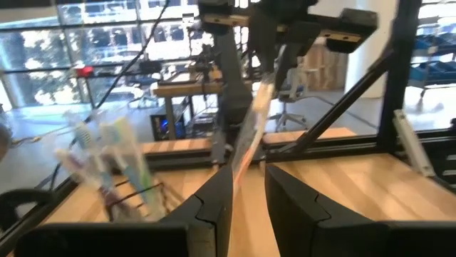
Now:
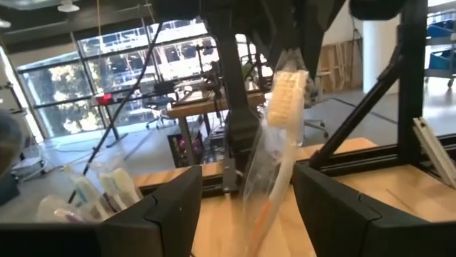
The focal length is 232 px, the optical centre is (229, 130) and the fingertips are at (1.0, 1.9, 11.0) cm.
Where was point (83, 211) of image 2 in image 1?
[82, 158]
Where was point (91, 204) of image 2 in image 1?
[89, 153]
